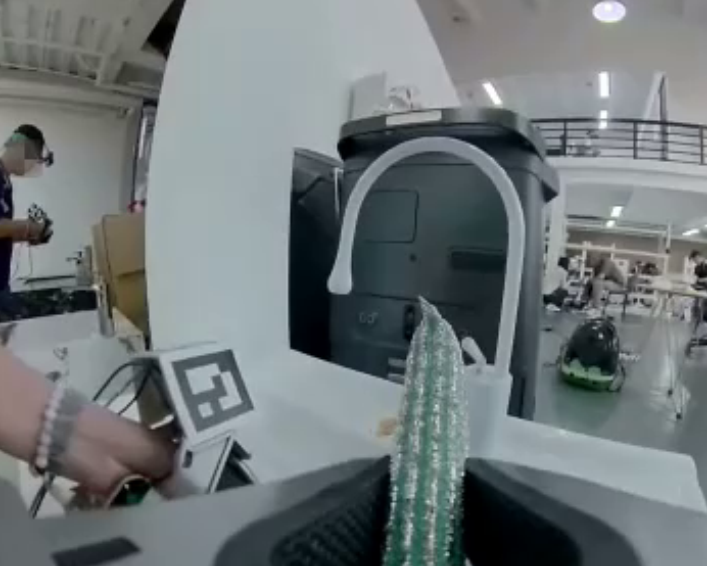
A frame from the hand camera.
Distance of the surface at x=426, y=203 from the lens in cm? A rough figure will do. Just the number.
67
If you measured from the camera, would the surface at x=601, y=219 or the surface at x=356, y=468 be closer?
surface at x=356, y=468
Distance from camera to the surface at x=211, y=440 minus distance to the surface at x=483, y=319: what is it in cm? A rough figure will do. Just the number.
-42
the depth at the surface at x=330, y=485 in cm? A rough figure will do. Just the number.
8
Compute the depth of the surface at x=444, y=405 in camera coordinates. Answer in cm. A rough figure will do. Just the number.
9
